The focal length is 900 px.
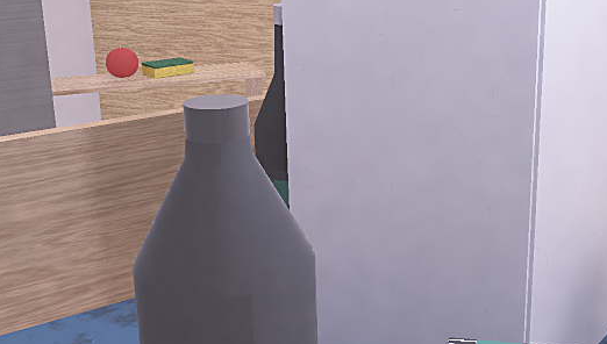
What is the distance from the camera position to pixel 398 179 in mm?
710

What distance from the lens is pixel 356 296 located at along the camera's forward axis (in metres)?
0.770

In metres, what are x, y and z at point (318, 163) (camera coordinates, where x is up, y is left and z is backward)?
(0.007, -0.012, -0.759)

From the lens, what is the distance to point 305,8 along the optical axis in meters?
0.725

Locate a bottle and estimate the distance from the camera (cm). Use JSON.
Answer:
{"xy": [227, 296], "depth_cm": 40.2}

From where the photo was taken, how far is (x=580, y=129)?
27.02 inches

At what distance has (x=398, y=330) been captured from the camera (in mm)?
750

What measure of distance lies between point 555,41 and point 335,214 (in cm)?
24.3

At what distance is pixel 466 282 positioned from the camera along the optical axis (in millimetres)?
694

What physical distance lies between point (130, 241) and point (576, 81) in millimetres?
577

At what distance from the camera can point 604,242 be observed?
776 millimetres

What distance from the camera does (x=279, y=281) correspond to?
41.1 cm

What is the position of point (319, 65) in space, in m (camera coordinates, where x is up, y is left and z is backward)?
(0.087, -0.013, -0.731)
